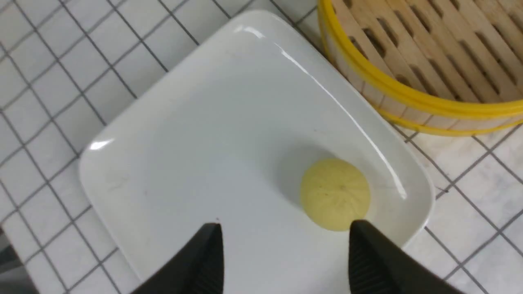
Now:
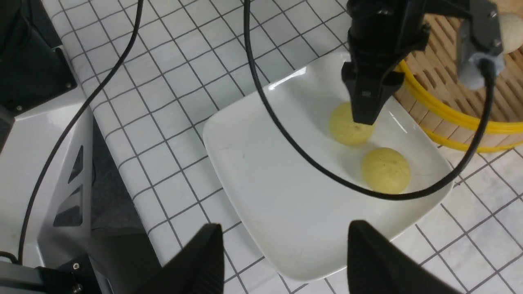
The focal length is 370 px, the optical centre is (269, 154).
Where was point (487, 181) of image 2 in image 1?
[489, 180]
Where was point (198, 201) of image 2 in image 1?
[100, 263]
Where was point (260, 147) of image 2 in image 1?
[164, 176]
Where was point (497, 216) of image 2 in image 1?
[506, 233]
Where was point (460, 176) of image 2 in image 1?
[447, 178]
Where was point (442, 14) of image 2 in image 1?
moved
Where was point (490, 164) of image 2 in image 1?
[492, 152]
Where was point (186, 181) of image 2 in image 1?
[81, 237]
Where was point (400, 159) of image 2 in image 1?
[349, 180]
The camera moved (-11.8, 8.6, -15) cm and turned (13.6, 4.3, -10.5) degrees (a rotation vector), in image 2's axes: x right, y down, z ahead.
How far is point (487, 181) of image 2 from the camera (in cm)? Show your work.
Match in image 1: (489, 180)
Lens distortion: small
Corrected for the turn = (489, 180) rotated by (-13.6, -4.3, 10.5) degrees = (448, 307)
Disparity in y = 307 - 181 = 126 px
Pixels from centre = 307 - 154 = 153 px
Depth = (focal length * move down - pixels from centre * move ahead) / disparity = (370 * 8.6 - 153 * (-15)) / 126 = (3182 - (-2295)) / 126 = 5477 / 126 = 43.5 cm
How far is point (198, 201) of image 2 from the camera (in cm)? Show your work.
Match in image 1: (100, 263)
Lens distortion: small
Corrected for the turn = (100, 263) rotated by (-13.6, -4.3, 10.5) degrees = (18, 332)
Disparity in x = 18 - 198 = -180 px
Pixels from centre = 18 - 269 = -251 px
Depth = (focal length * move right - pixels from centre * move ahead) / disparity = (370 * (-11.8) - (-251) * (-15)) / (-180) = (-4366 - 3765) / (-180) = -8131 / (-180) = 45.2 cm
